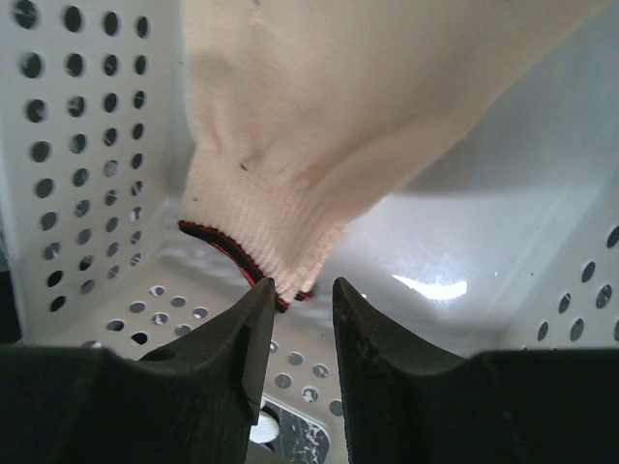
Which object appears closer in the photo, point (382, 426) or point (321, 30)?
point (382, 426)

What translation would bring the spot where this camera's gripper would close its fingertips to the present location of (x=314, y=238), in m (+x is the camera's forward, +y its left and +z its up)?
(0.013, -0.004, 0.019)

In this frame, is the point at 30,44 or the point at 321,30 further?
the point at 321,30

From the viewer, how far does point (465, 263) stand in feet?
0.552

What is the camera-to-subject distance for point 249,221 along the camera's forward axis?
0.170 metres

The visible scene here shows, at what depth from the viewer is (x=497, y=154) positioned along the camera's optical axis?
145mm

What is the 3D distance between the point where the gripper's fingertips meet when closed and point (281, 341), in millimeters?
73

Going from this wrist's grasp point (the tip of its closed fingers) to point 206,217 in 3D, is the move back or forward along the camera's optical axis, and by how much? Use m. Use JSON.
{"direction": "forward", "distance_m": 0.027}

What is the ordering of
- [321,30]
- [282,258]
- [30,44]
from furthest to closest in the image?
[282,258] > [321,30] > [30,44]

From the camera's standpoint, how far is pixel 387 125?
0.463 ft

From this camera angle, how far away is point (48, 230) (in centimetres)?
14.5

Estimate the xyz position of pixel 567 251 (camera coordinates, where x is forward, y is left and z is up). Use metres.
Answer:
(0.151, -0.104, -0.006)

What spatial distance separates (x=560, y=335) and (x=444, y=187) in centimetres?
7.4

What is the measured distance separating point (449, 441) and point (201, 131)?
0.151 m

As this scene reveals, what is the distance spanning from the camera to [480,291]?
171mm

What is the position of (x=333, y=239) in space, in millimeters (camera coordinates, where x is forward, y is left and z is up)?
(160, -10, -1)

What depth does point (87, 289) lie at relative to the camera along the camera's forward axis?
0.577 feet

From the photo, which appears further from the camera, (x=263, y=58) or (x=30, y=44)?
(x=263, y=58)

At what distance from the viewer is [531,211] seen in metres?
0.150

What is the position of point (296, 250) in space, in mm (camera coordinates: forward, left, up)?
(168, 6, -6)

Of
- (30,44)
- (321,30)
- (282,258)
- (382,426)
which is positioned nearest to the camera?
(382,426)

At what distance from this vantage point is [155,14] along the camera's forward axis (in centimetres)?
15.2

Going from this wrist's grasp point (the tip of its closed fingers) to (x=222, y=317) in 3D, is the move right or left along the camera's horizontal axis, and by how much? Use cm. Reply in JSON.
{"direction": "left", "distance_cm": 2.0}

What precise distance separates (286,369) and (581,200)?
5.97 inches

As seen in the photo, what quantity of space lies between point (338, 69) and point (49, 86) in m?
0.099

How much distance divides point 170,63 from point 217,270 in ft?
0.367

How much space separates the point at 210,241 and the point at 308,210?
0.053 meters
